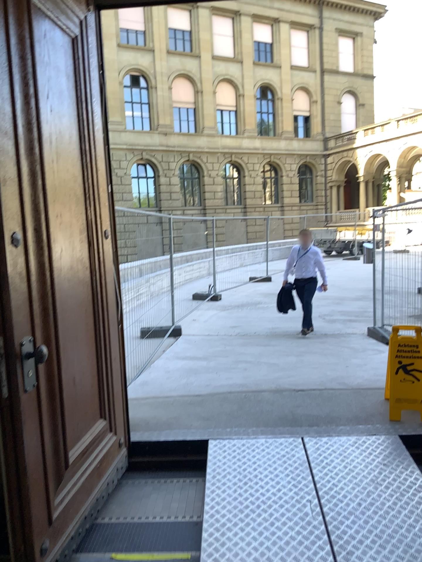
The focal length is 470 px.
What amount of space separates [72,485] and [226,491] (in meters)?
0.82

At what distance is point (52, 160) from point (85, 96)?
54 centimetres

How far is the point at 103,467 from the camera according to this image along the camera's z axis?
260cm

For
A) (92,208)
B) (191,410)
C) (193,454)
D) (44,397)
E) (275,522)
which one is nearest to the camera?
(44,397)

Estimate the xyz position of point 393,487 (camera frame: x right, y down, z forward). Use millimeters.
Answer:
(969, 1124, 2471)

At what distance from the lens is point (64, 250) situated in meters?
2.20

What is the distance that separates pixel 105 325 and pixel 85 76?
1373 mm

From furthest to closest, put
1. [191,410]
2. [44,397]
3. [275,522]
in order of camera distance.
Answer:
1. [191,410]
2. [275,522]
3. [44,397]

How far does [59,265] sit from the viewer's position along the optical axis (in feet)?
7.05

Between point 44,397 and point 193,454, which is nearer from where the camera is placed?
point 44,397

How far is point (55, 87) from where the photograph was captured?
217cm

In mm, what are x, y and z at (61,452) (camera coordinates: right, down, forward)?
(-667, 798, 2102)

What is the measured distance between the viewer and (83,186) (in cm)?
245

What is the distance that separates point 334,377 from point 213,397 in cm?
115

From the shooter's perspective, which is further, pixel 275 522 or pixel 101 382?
pixel 101 382

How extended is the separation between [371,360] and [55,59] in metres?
3.94

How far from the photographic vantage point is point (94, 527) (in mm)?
2451

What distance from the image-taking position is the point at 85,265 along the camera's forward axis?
2.47 meters

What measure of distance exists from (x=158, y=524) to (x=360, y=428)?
145 cm

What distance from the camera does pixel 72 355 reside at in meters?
2.26

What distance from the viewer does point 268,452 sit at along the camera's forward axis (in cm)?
287

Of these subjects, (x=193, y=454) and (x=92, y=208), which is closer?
(x=92, y=208)

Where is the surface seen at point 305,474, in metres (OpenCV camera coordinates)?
(0.54, 1.12, 2.62)
